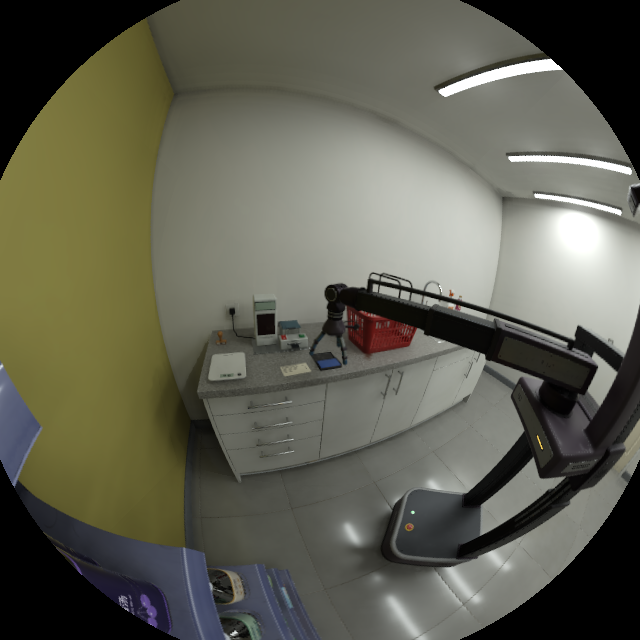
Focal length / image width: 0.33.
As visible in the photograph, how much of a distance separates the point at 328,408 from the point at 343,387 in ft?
0.48

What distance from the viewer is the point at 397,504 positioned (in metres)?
0.86

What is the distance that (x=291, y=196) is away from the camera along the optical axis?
1.13 meters

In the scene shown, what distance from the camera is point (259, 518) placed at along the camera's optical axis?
84.4 cm

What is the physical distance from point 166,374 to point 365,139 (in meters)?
2.15

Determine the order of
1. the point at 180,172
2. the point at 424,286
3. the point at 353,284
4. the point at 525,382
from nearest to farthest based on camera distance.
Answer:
the point at 525,382 < the point at 180,172 < the point at 353,284 < the point at 424,286

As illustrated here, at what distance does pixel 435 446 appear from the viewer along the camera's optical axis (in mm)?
1399

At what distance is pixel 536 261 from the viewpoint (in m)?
1.57

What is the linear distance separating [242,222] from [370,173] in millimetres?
952

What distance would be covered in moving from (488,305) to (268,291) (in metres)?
2.98

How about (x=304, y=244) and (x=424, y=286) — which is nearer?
(x=304, y=244)

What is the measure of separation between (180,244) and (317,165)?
97.9cm

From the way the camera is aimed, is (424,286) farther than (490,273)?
No

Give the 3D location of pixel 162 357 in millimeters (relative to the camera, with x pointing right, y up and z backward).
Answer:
(-1027, -245, -1090)

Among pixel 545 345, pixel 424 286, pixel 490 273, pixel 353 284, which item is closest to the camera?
pixel 545 345

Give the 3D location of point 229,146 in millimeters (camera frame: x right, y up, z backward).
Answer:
(-541, 1037, -872)

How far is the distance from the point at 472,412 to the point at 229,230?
276.2 centimetres

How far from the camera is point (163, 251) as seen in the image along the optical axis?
0.97 meters

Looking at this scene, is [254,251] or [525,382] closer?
[525,382]

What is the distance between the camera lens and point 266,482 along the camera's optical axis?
1.11 metres

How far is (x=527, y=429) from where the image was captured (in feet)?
1.02

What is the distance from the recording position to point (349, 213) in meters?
1.29

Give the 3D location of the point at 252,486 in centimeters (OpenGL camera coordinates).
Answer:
(-45.9, -113.2, -106.4)
